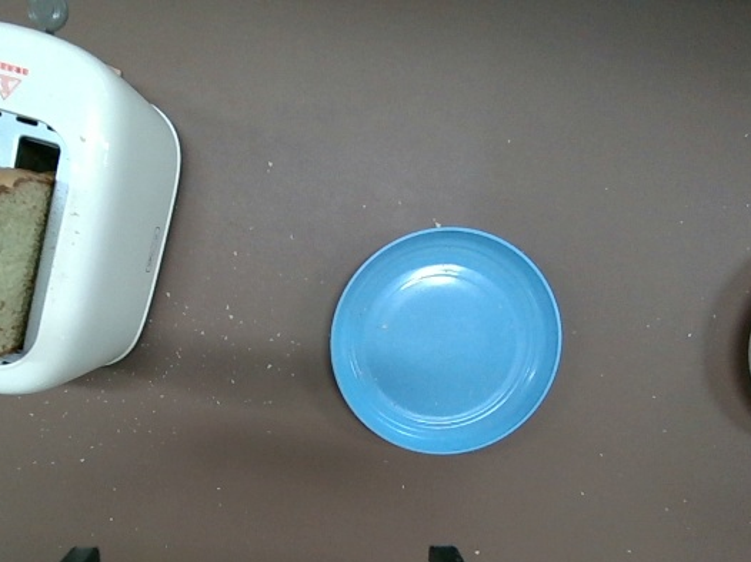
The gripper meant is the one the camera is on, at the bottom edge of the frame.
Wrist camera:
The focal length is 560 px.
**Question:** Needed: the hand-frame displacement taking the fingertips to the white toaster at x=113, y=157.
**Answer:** Move the gripper 103 millimetres left, 162 millimetres up and 180 millimetres forward.

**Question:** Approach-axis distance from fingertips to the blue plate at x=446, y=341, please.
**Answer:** 334 millimetres along the approach axis.

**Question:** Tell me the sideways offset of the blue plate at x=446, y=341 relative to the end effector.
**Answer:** 138 millimetres right to line up with the blue plate at x=446, y=341.

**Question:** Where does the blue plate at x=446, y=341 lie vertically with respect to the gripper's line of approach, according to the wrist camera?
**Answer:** Roughly 40 millimetres up.

